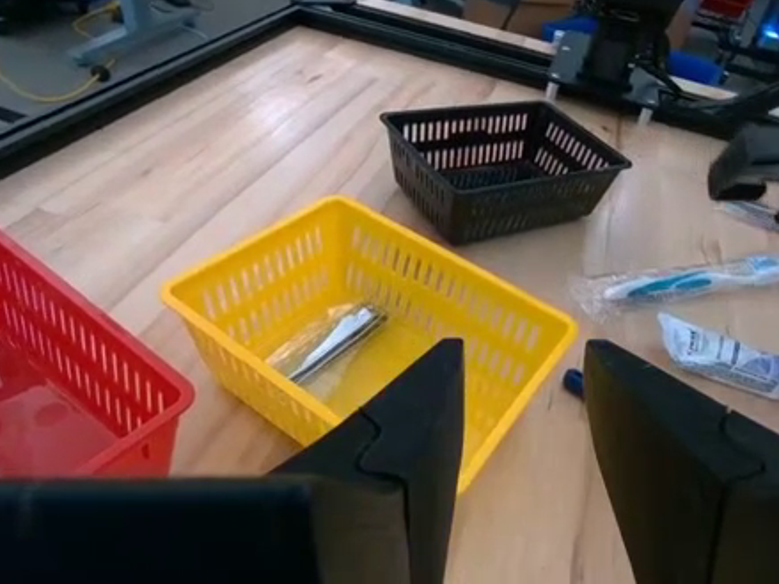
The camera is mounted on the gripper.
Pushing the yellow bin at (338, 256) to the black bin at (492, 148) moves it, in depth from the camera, farther
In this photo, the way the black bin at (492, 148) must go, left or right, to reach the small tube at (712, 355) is right.
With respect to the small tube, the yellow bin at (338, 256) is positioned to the left in the frame.
